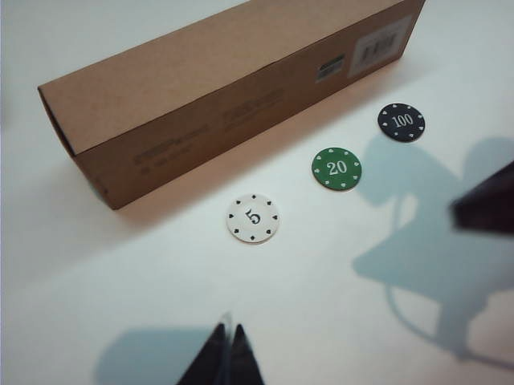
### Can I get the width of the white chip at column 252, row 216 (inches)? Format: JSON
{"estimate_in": 1.5}

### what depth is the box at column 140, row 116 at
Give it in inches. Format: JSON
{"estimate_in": 8.7}

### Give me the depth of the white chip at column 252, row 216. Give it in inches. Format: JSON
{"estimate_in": 10.4}

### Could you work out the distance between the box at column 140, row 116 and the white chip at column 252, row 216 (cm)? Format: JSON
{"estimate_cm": 10.2}

